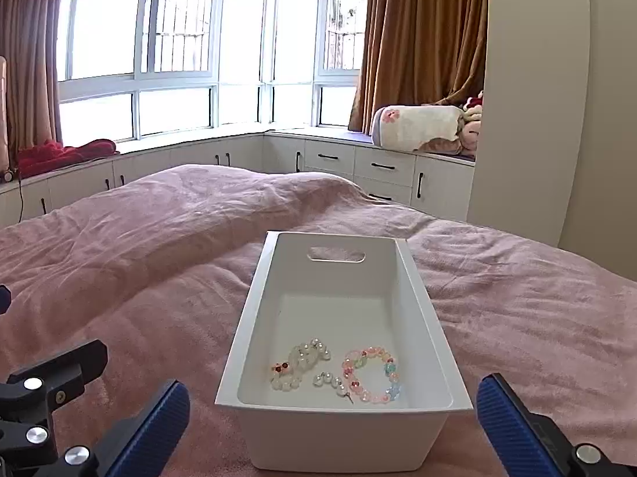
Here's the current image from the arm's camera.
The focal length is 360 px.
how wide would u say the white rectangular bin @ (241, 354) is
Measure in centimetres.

18.2 centimetres

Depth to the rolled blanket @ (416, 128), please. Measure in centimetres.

158.4 centimetres

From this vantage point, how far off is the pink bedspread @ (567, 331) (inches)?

17.3 inches

